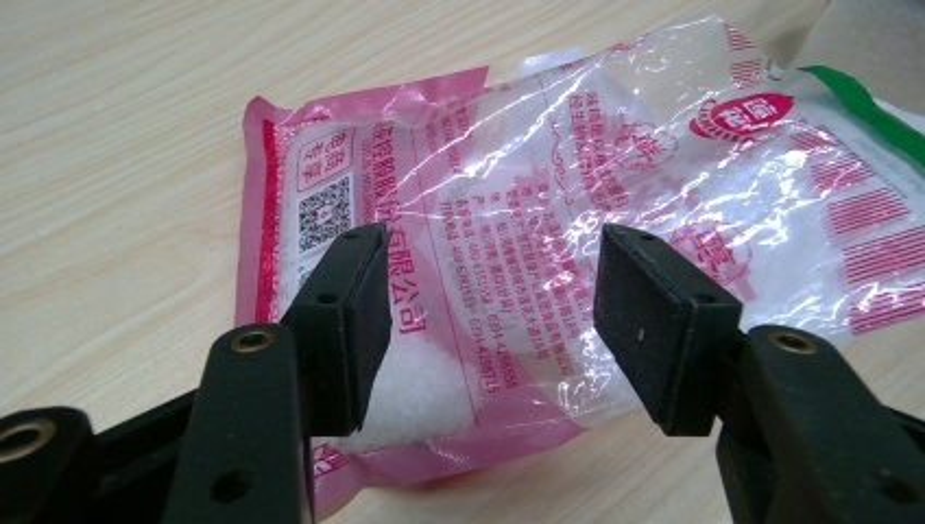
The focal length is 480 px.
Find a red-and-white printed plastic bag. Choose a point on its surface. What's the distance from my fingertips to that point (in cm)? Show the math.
Where the fingertips would meet: at (504, 270), depth: about 11.2 cm
Red-and-white printed plastic bag: at (692, 147), depth: about 14.6 cm
Ahead = object depth - fingertip depth = 14.6 - 11.2 = 3.4 cm
Right of the fingertips: about 6.1 cm
Down from the fingertips: about -3.7 cm
Total distance = sqrt(ahead^2 + right^2 + down^2) = sqrt(3.4^2 + 6.1^2 + (-3.7)^2) = 7.9 cm
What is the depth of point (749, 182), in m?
0.134
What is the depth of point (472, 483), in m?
0.139
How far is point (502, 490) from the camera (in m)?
0.138
